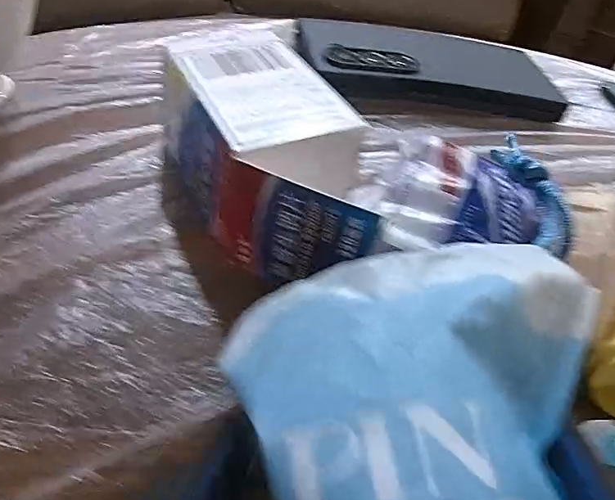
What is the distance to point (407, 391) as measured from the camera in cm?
8.5

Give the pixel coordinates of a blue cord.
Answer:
(535, 178)

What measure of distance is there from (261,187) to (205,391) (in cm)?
5.8

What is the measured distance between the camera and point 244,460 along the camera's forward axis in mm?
108

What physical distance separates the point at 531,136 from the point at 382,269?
195mm

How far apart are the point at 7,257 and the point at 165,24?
0.192m

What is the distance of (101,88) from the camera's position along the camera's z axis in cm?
22.8

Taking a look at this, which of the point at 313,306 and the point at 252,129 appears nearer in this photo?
the point at 313,306

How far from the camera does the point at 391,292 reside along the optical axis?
99 millimetres

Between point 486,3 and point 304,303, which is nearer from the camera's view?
point 304,303

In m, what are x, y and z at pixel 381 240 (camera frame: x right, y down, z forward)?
(0.020, -0.003, 0.138)

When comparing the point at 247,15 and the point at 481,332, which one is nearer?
the point at 481,332

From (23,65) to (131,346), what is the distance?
200mm

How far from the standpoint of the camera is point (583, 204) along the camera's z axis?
5.41 inches

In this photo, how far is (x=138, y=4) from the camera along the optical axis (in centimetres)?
122.9

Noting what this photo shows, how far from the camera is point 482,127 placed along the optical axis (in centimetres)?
25.0

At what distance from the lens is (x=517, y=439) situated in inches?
3.32

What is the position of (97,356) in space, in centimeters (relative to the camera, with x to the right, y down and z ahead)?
(-6.3, 2.9, 13.7)
